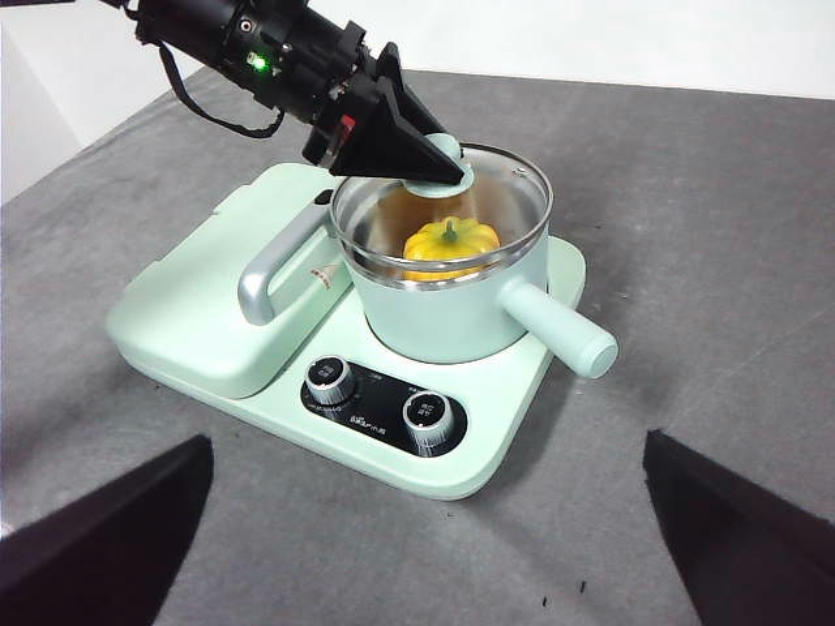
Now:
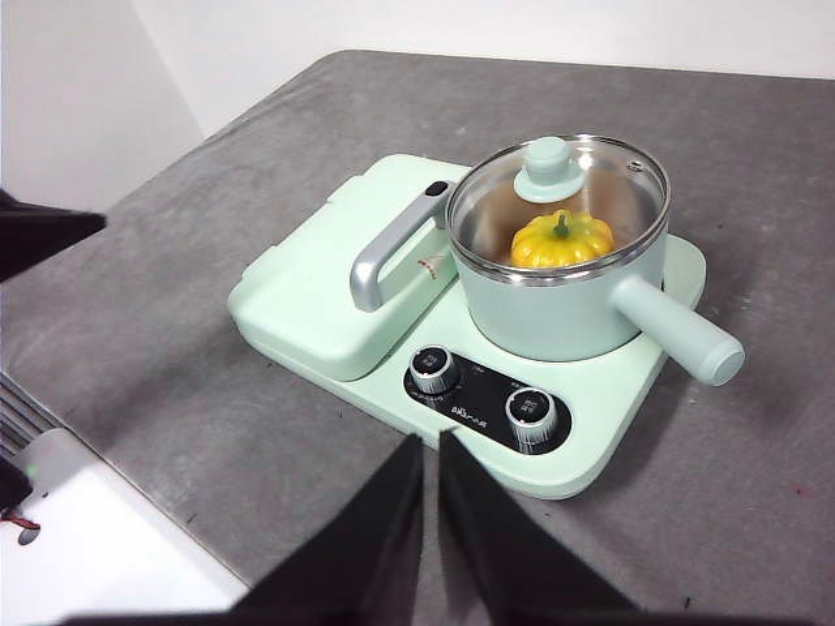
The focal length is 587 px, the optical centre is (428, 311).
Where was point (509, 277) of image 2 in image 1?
[403, 282]
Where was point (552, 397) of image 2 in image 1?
[448, 398]
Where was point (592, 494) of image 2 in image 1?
[490, 491]
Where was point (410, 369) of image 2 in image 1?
[306, 382]
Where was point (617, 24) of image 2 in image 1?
[499, 36]
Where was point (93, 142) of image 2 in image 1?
out of view
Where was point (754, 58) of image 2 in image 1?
[624, 69]
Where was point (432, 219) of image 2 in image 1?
[323, 228]
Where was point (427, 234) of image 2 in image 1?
[319, 242]
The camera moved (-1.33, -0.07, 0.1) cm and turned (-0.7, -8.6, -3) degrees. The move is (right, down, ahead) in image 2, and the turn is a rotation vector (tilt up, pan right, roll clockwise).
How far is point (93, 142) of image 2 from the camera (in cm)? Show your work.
Same point in image 1: out of view, so can't triangulate
Depth by eye ≈ 137.9 cm
